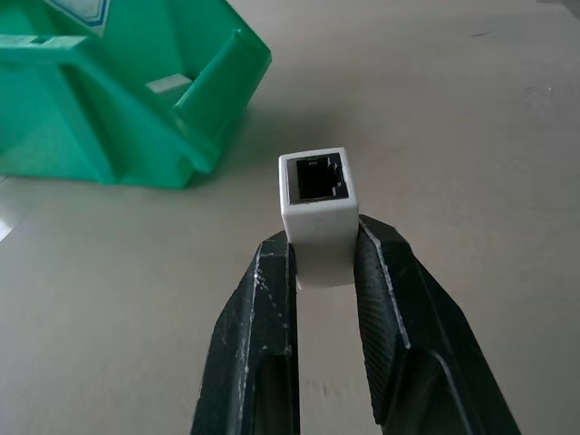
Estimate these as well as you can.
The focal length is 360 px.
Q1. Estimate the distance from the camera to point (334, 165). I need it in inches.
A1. about 3.4in

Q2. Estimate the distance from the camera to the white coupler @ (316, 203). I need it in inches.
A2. about 3.2in

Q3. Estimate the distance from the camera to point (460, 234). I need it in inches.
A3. about 5.7in

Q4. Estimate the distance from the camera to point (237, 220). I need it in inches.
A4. about 6.4in

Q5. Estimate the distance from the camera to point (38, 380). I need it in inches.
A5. about 4.6in

